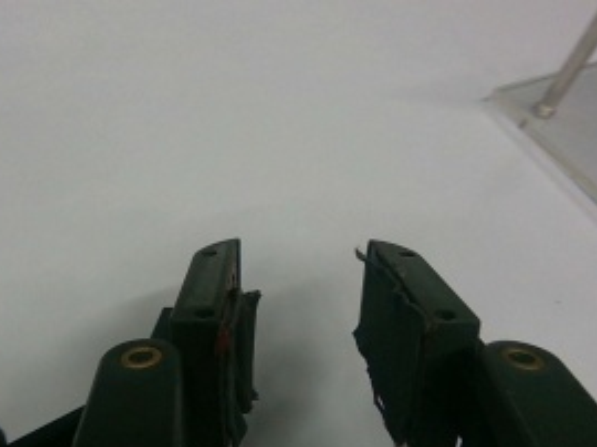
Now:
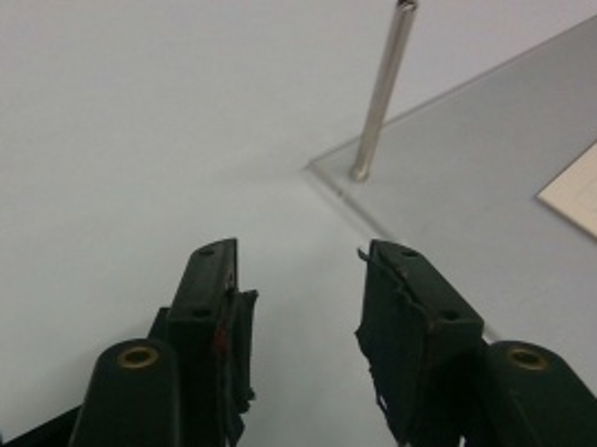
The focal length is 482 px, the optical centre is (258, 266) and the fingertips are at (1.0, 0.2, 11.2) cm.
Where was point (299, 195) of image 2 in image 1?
[478, 123]
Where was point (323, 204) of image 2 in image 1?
[503, 135]
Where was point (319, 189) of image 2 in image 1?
[499, 120]
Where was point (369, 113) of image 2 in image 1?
[572, 54]
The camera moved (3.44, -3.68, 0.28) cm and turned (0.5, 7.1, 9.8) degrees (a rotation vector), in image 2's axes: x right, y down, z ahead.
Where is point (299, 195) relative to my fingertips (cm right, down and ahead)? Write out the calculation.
Match in image 1: (478, 123)
Lens distortion: small
With the camera's turn undone = (478, 123) rotated by (-0.5, -7.1, -9.8) degrees = (384, 105)
Disparity in y = 105 − 195 = -90 px
Pixels from centre = 105 − 266 = -161 px
Depth = (focal length × move down − pixels from centre × move ahead) ÷ disparity = (482 × (-3.68) − (-161) × 0.28) ÷ (-90) = (-1773.76 − (-45.08)) ÷ (-90) = -1728.68 ÷ (-90) = 19.2 cm
Right of the camera = (x − centre x) × depth ÷ focal length = (299 − 258) × 19.2 ÷ 482 = 1.6 cm
Down from the camera = (y − centre y) × depth ÷ focal length = (195 − 266) × 19.2 ÷ 482 = -2.8 cm
From the fingertips = (right, down, depth) − fingertips = (1.6, -2.8, 19.2) − (1.0, 0.2, 11.2) = (0.6, -3.0, 8.0) cm
Between the fingers? no
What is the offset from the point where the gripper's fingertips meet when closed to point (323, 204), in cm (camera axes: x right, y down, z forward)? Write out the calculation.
Match in image 1: (503, 135)
Lens distortion: small
With the camera's turn undone = (503, 135) rotated by (-0.5, -7.1, -9.8) degrees = (408, 113)
Disparity in y = 113 − 204 = -91 px
Pixels from centre = 113 − 266 = -153 px
Depth = (focal length × move down − pixels from centre × move ahead) ÷ disparity = (482 × (-3.68) − (-153) × 0.28) ÷ (-91) = (-1773.76 − (-42.84)) ÷ (-91) = -1730.92 ÷ (-91) = 19.0 cm
Right of the camera = (x − centre x) × depth ÷ focal length = (323 − 258) × 19.0 ÷ 482 = 2.6 cm
Down from the camera = (y − centre y) × depth ÷ focal length = (204 − 266) × 19.0 ÷ 482 = -2.4 cm
From the fingertips = (right, down, depth) − fingertips = (2.6, -2.4, 19.0) − (1.0, 0.2, 11.2) = (1.6, -2.6, 7.8) cm
Between the fingers? no
